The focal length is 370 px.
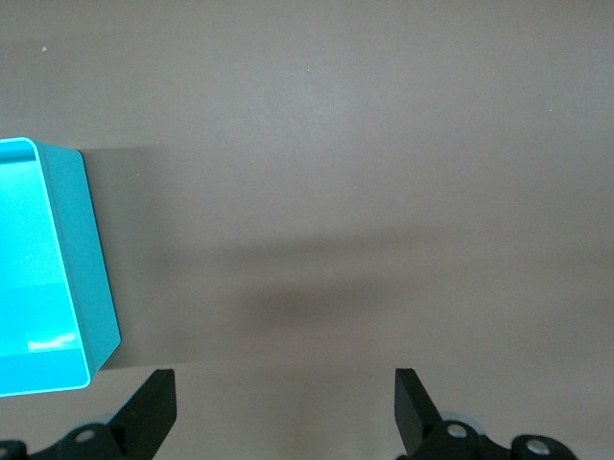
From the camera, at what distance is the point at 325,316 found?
0.573m

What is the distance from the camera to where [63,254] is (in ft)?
1.497

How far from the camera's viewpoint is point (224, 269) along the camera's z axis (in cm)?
55.8

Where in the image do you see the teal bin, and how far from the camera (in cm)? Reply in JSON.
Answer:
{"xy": [93, 259], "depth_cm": 52.6}

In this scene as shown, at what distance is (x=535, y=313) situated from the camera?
0.572m

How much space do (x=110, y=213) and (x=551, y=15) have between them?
0.666 m

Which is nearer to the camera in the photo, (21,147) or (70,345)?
(21,147)

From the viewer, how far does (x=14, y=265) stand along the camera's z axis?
55.6 cm

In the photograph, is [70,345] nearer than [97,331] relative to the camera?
No

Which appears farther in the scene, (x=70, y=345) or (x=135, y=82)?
(x=70, y=345)

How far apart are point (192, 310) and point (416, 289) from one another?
0.345 m

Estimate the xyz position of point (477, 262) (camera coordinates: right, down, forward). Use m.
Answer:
(0.251, 0.042, 0.556)

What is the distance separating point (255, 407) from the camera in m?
0.604

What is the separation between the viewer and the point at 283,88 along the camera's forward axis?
50.7 centimetres

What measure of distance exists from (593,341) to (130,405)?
27.28 inches

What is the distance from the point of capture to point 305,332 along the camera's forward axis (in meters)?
0.578

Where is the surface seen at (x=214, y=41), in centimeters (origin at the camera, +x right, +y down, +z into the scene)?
(-12.8, -25.9, 49.5)

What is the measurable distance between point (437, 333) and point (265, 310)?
10.66 inches
